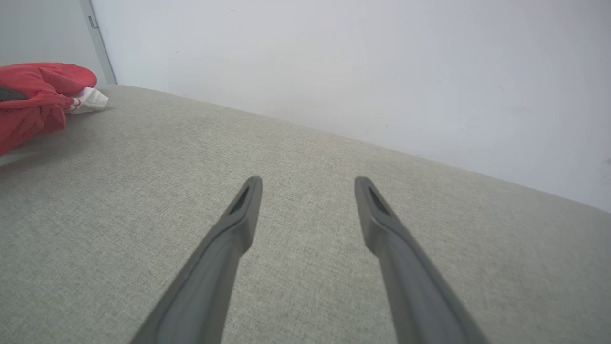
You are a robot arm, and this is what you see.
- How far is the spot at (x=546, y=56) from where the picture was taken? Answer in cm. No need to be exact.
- It's about 38 cm away.
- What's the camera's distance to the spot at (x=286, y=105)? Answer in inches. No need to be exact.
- The spot at (x=286, y=105) sits about 24 in away.
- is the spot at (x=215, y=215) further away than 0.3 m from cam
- No
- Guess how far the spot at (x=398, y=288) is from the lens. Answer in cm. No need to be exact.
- Roughly 6 cm.
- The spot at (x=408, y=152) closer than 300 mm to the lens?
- No
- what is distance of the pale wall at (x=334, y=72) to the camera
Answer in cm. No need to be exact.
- It's roughly 53 cm from the lens.
